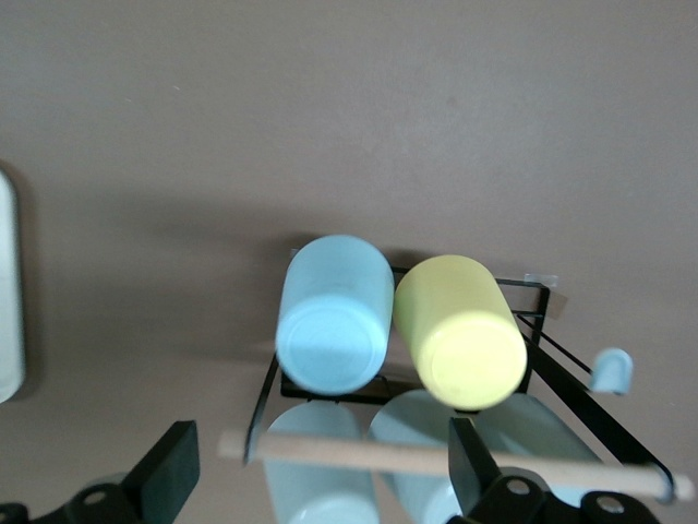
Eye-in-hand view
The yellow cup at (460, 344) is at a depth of 21.8 centimeters.
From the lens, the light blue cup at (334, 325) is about 21.2 centimeters away.
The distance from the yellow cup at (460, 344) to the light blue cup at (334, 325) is 6.6 centimeters.
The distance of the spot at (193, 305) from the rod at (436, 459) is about 25.5 centimeters.
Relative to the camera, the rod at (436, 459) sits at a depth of 20.8 centimeters.
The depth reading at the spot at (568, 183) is 36.2 centimeters.
